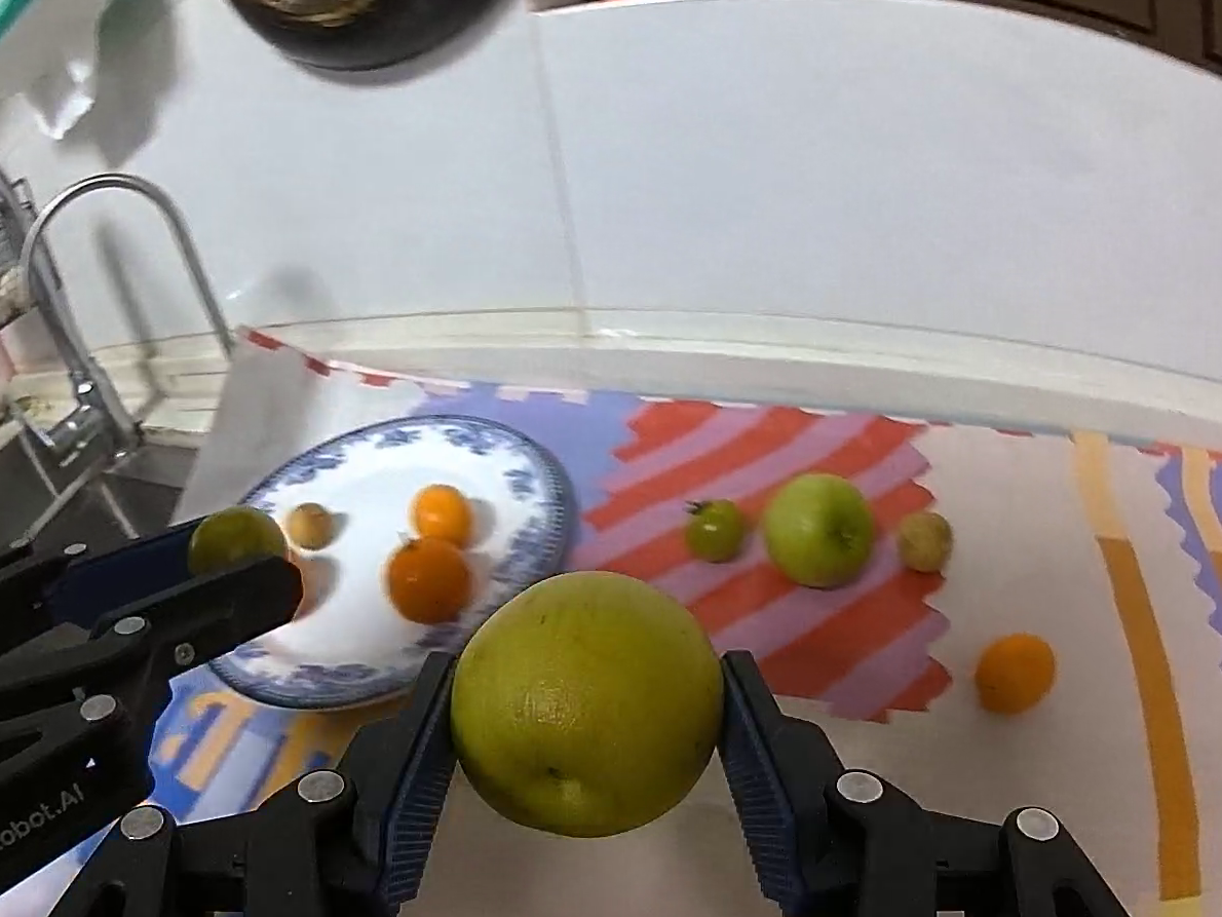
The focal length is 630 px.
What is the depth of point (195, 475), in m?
0.36
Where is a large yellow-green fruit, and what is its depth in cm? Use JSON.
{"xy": [588, 702], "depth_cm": 9.1}
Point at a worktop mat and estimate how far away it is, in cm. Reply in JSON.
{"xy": [1084, 773], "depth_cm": 17.1}
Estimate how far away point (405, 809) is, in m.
0.07
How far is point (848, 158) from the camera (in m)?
0.27
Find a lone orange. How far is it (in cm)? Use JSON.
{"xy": [1015, 672], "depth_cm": 19.2}
